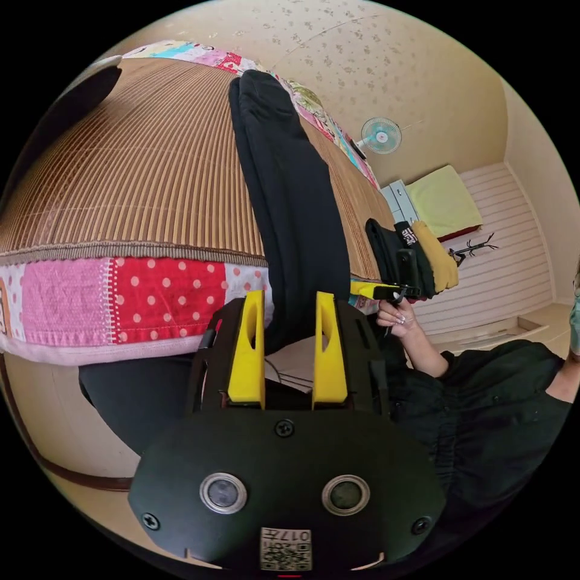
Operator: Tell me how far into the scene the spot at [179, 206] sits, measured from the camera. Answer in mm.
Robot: 168
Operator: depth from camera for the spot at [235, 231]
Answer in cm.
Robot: 22.1
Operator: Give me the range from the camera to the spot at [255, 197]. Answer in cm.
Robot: 24.4
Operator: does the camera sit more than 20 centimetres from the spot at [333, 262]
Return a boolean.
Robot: True
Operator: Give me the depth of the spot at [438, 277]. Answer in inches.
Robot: 26.5
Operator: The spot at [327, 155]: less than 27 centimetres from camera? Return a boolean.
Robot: False
